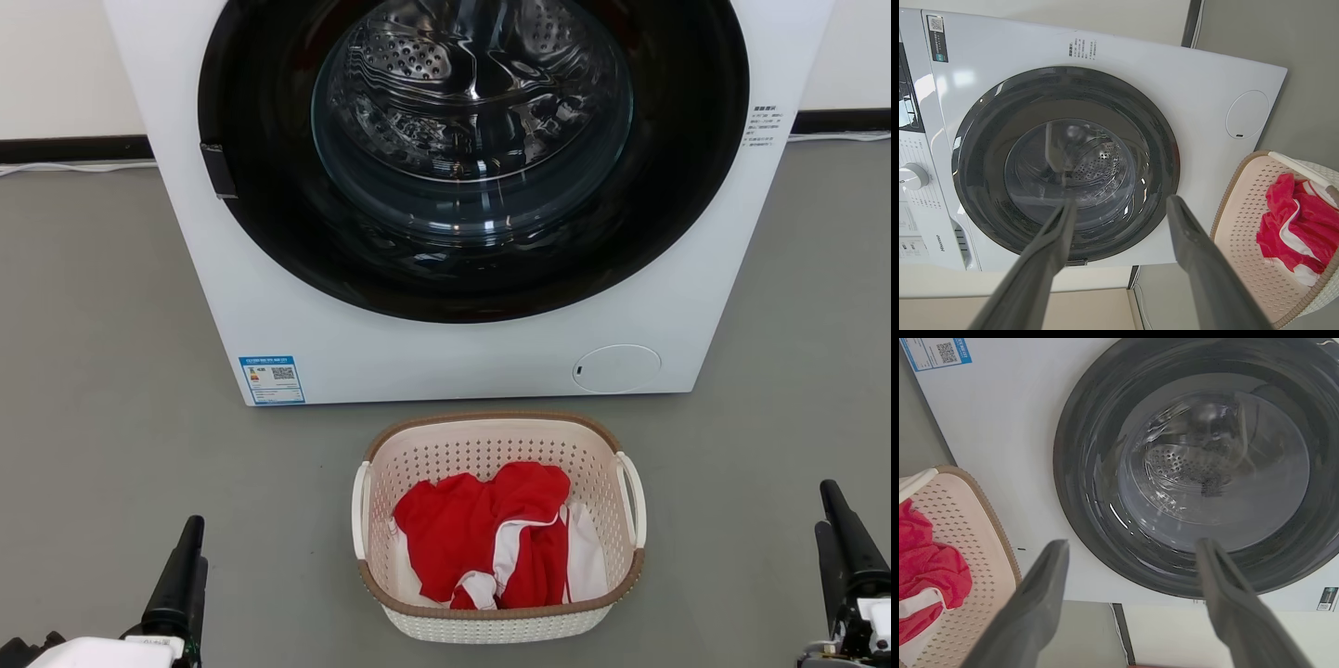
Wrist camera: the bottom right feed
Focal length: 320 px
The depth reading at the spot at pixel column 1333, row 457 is 43.8 cm.
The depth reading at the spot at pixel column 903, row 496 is 36.8 cm.
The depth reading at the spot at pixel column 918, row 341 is 48.8 cm.
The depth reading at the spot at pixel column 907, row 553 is 48.9 cm.
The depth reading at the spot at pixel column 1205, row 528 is 59.3 cm.
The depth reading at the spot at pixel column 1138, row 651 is 166.3 cm.
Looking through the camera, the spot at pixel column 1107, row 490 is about 55.2 cm away.
